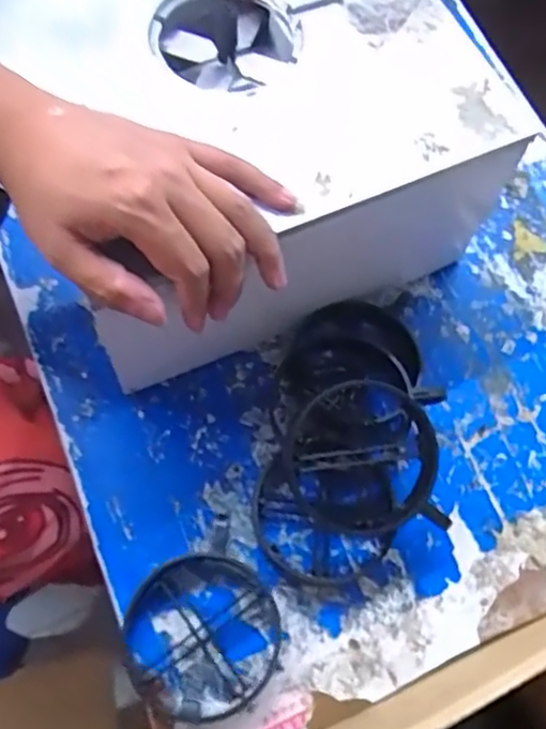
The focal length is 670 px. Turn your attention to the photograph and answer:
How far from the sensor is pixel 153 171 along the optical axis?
341mm

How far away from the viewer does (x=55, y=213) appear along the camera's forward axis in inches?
13.13

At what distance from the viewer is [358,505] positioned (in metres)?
0.48

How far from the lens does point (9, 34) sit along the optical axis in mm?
434

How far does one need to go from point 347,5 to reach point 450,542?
1.249ft

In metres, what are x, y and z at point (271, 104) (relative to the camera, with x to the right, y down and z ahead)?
(-0.001, -0.167, 0.431)

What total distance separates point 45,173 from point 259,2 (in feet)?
0.74

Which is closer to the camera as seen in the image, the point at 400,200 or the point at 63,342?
the point at 400,200

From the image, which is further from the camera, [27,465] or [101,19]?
[27,465]

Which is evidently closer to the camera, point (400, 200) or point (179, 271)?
point (179, 271)

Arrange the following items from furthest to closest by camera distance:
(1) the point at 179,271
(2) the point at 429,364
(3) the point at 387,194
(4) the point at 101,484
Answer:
(2) the point at 429,364 → (4) the point at 101,484 → (3) the point at 387,194 → (1) the point at 179,271

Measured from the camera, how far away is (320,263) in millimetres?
463

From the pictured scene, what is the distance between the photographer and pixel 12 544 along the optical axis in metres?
0.51

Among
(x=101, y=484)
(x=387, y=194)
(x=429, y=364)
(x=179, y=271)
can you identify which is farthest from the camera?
(x=429, y=364)

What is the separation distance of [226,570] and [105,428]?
0.14 metres

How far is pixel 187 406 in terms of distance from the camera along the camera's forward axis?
511 mm

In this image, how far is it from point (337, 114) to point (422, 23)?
0.10 metres

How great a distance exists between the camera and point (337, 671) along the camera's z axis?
0.45m

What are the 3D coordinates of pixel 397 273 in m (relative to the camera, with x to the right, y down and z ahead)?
(0.099, -0.072, 0.533)

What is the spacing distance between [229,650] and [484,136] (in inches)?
14.48

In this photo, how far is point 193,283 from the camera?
0.35 meters

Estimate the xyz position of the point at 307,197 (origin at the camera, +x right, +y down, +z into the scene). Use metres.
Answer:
(0.020, -0.098, 0.392)

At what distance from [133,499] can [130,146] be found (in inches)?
9.79
